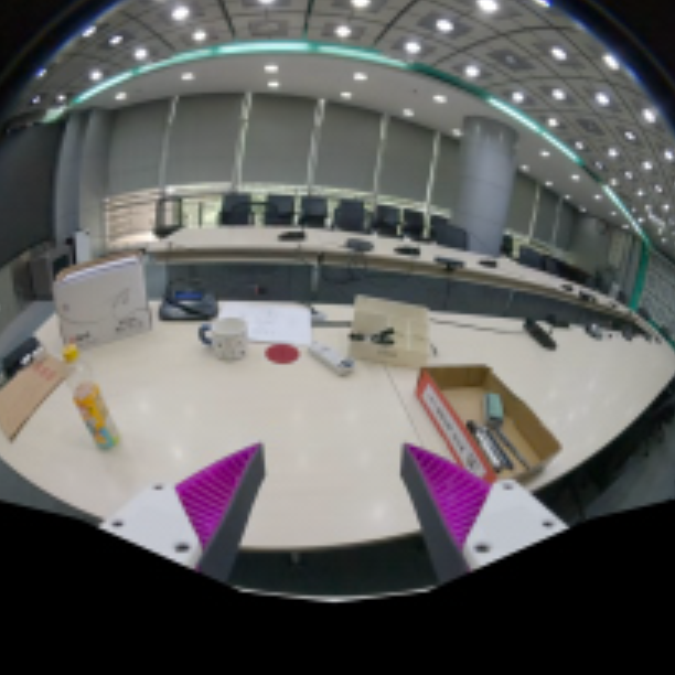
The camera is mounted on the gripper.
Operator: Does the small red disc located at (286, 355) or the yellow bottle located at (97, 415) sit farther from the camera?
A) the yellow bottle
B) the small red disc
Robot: B
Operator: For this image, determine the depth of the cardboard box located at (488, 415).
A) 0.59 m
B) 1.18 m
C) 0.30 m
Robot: A
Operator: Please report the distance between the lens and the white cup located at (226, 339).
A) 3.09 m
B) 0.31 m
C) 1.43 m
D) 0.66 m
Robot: D
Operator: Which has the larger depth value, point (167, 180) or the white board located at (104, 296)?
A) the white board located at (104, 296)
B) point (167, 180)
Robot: B
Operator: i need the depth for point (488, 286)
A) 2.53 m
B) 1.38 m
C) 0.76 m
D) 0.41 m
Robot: A
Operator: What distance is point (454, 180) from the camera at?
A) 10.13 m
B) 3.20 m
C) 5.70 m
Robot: C
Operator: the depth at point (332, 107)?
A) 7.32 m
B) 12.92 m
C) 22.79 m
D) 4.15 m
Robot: D
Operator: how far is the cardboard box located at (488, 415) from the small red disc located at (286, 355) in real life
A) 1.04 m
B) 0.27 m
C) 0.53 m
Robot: C
